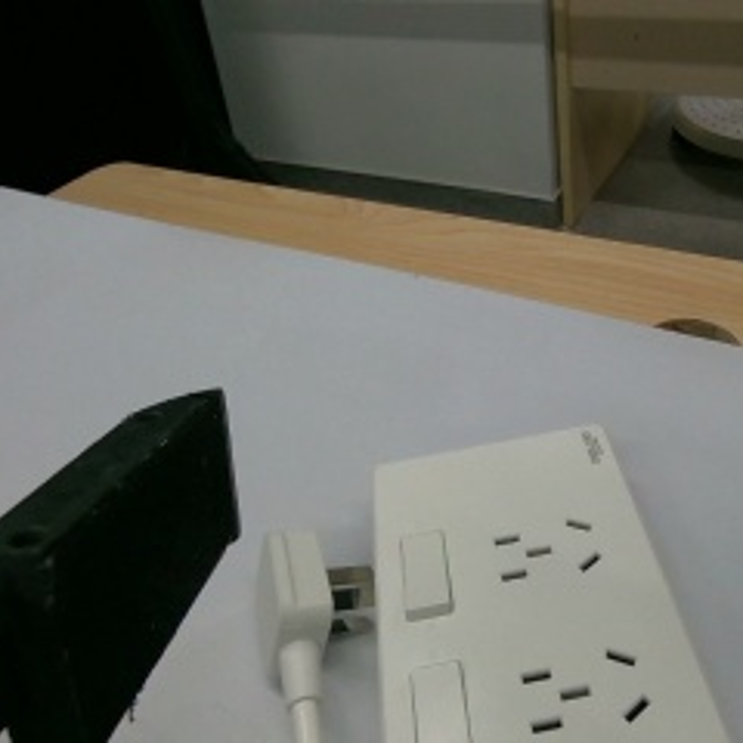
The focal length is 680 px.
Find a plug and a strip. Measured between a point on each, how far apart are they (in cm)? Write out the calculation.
Plug: at (292, 589), depth ≈ 19.5 cm
Strip: at (549, 605), depth ≈ 19.4 cm
Offset in the image plane ≈ 7.5 cm
Depth offset = 19.5 - 19.4 = 0.1 cm
Distance = √(offset in the image plane² + depth offset²) = √(7.5² + 0.1²) = 7.5 cm
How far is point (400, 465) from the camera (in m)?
0.240
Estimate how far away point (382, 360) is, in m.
0.324
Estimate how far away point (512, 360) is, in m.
0.313
